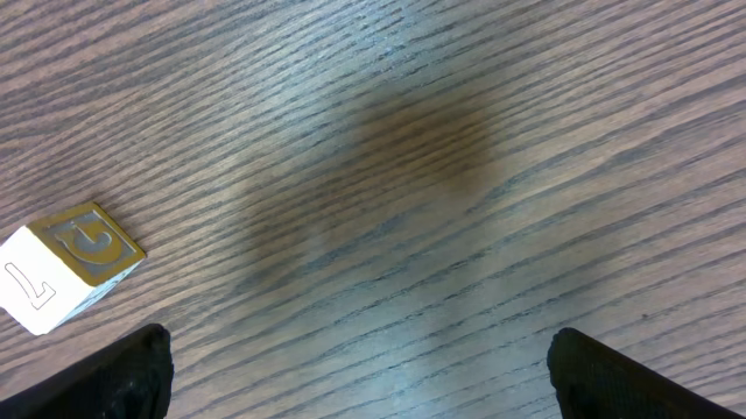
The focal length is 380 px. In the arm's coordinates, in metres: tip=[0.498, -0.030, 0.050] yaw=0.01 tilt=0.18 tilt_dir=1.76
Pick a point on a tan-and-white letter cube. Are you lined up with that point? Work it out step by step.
Tan-and-white letter cube: at (71, 254)
Where the gripper would land: (374, 264)
Gap right in the image ≈ -0.100 m
Gap up in the image ≈ 0.011 m
Image right, in the arm's axes = (cos(yaw), sin(yaw)) = (cos(0.01), sin(0.01)) = (1.000, 0.010)
Image up, in the arm's axes = (-sin(yaw), cos(yaw)) = (-0.010, 1.000)
Move = gap right × image right + gap up × image up = -0.100 × (1.000, 0.010) + 0.011 × (-0.010, 1.000) = (-0.100, 0.010) m
Goal = tip + move = (0.498, -0.030) + (-0.100, 0.010) = (0.398, -0.020) m
Distance to move = √((-0.100)² + 0.010²) = 0.100 m
Lined up (within 0.02 m)? 0.100 ≥ 0.02, so no
